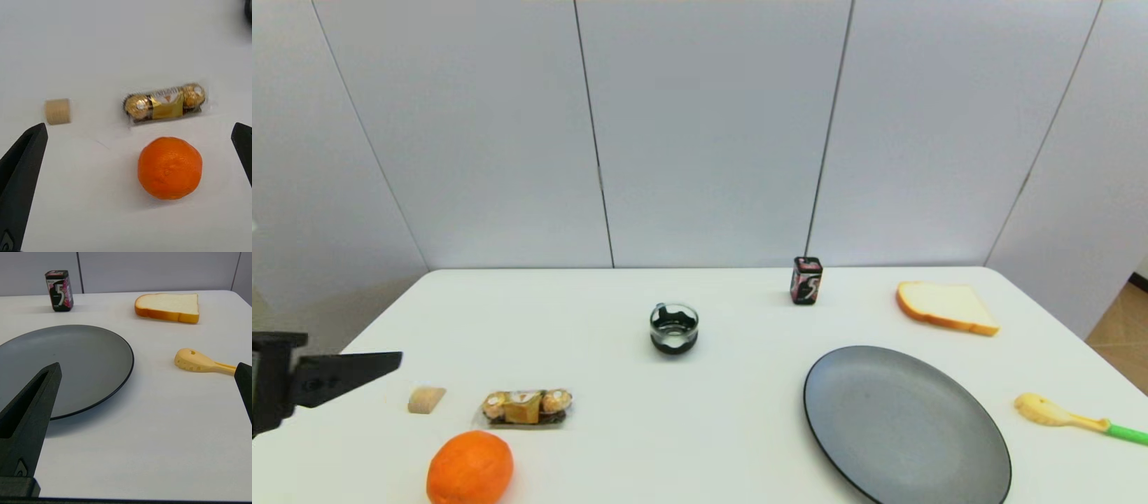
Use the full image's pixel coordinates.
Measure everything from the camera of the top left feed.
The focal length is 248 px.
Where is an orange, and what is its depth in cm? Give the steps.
Pixel: (170, 168)
Opposite edges: (137, 168), (202, 168)
Size in pixels = 202 − 137 = 65 px
Real size ≈ 7.1 cm
Distance from the camera = focal length × real size / size in pixels = 248 × 7.1 / 65 = 27.1 cm
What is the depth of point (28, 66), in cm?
37.0
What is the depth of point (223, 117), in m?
0.349
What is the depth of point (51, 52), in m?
0.375
